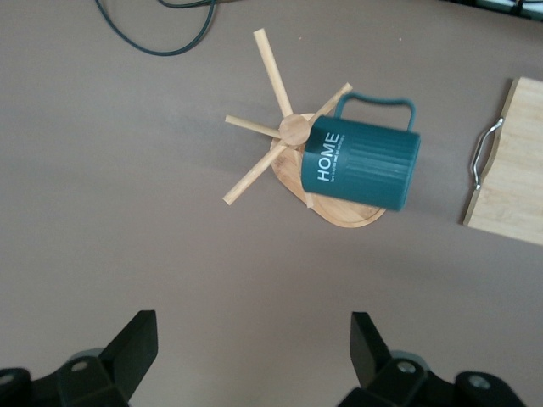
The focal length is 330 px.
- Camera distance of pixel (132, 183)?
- 0.567m from the camera.
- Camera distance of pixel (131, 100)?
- 0.544m from the camera.
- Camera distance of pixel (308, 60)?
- 0.520m from the camera.
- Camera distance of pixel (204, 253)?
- 0.579m from the camera.
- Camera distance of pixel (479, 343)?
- 0.578m from the camera.
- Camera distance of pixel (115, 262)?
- 0.592m from the camera.
